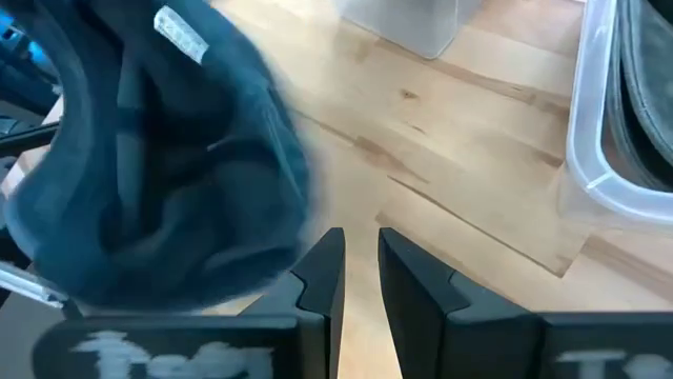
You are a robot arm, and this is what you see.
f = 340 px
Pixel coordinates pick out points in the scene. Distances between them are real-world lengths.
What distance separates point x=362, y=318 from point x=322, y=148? 17.8 cm
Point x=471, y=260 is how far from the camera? 29.5 cm
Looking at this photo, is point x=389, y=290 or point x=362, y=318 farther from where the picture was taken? point x=362, y=318
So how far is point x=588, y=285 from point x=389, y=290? 24.9 cm
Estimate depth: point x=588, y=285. 26.1 cm
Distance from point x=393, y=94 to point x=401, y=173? 8.7 cm
